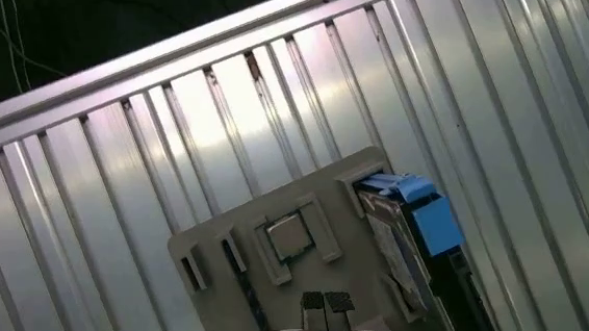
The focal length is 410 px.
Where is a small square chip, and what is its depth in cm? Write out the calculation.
Position in the image: (285, 235)
Edge pixels: (280, 218), (298, 254)
Size in the image = sqrt((298 - 280)**2 + (254 - 218)**2) = 40 px
Actual size ~ 3.5 cm
Distance from the camera = focal length * actual size / size in the image = 410 * 3.5 / 40 = 35.9 cm
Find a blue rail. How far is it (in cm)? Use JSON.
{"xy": [433, 218], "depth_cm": 21.8}
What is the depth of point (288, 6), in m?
0.378
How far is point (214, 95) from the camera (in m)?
0.380
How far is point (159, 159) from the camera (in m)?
0.372
